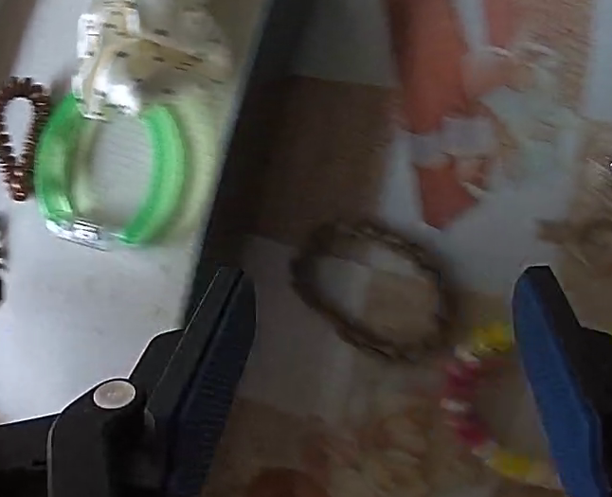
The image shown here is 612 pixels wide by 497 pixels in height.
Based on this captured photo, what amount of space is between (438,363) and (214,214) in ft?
0.312

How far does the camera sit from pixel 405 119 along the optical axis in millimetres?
209

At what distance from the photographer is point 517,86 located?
0.192 m

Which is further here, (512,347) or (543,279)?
(512,347)

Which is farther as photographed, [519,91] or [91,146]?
[91,146]

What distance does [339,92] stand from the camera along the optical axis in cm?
21.9

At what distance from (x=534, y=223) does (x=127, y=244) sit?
0.168 m

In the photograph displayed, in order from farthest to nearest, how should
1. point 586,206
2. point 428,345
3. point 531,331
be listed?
1. point 428,345
2. point 586,206
3. point 531,331

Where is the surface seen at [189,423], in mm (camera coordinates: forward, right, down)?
(86, -18, 27)

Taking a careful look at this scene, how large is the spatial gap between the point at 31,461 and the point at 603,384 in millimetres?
85

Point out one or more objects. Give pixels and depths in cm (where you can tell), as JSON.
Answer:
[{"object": "brown beaded bracelet", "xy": [374, 304]}, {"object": "pink-yellow bead bracelet", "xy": [483, 413]}, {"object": "tray", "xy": [261, 96], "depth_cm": 20.9}]

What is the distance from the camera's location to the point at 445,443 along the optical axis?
203 mm

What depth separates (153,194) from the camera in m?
0.237

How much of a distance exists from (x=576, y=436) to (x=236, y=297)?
66mm

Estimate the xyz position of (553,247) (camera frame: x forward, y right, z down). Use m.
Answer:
(0.188, 0.084, 0.002)

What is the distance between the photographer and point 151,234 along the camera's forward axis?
24.4 cm

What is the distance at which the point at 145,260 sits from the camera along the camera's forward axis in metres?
0.250

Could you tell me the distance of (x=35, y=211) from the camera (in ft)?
0.912
